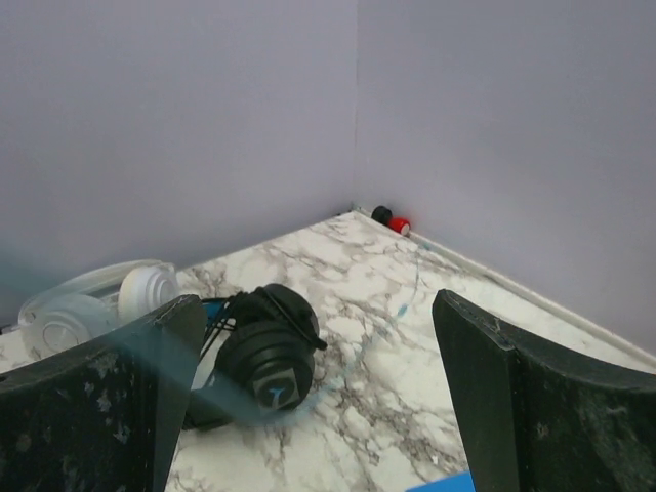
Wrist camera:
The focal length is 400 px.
Input: For a person facing the camera, which one is on their right, the black headphones at 264,359 or the white headphones at 63,317?
Output: the white headphones
Input: Looking through the wrist camera, on which side of the gripper would you not find the black headphones at 264,359: right or left?
Output: right
Input: Would the white headphones at 63,317 survive a crop that discards everything to the right of the gripper?
Output: yes
